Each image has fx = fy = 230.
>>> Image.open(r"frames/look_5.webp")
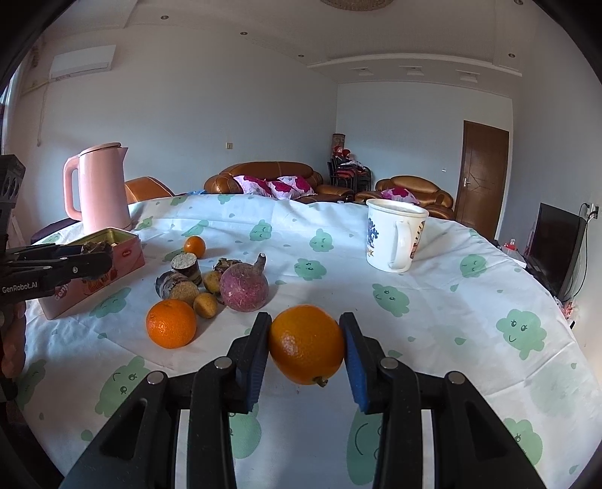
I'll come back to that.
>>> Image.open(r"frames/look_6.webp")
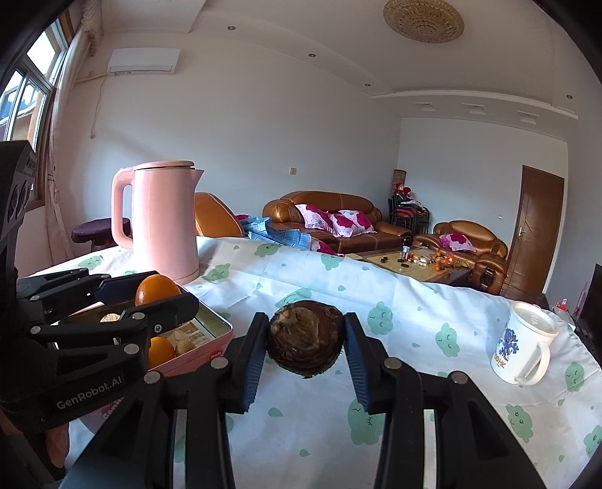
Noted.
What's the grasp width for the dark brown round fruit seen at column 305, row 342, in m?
0.035
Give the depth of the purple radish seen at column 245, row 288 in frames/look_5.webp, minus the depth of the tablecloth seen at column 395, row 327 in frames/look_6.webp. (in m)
-0.126
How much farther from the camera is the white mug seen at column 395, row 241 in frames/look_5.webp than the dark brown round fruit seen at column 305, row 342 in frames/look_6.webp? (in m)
0.204
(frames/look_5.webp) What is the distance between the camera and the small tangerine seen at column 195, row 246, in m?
0.327
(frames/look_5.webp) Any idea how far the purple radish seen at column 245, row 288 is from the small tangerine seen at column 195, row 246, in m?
0.170
